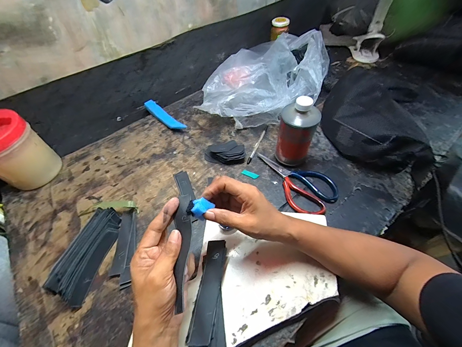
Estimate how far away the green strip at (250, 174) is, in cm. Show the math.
Edge pixels: (242, 171), (257, 177)
True span parallel to the image plane ~ 3.9 cm
Span in pixels = sqrt((257 - 242)**2 + (177 - 171)**2) = 16 px
Focal length ~ 210 px
Distance from the camera = focal length * true span / span in pixels = 210 * 3.9 / 16 = 51.2 cm
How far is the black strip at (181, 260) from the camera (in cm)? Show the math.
Edge pixels: (183, 196), (182, 312)
True span parallel to the image plane ~ 14.4 cm
Span in pixels = sqrt((183 - 182)**2 + (312 - 196)**2) = 116 px
Distance from the camera = focal length * true span / span in pixels = 210 * 14.4 / 116 = 26.1 cm
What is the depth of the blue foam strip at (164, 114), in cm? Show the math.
Edge pixels: (145, 102), (182, 129)
True span parallel to the image plane ~ 13.3 cm
Span in pixels = sqrt((182 - 145)**2 + (129 - 102)**2) = 46 px
Distance from the camera = focal length * true span / span in pixels = 210 * 13.3 / 46 = 60.7 cm
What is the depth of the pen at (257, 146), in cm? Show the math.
Edge pixels: (267, 125), (247, 164)
True span parallel to the image plane ~ 11.4 cm
Span in pixels = sqrt((267 - 247)**2 + (164 - 125)**2) = 44 px
Distance from the camera = focal length * true span / span in pixels = 210 * 11.4 / 44 = 54.4 cm
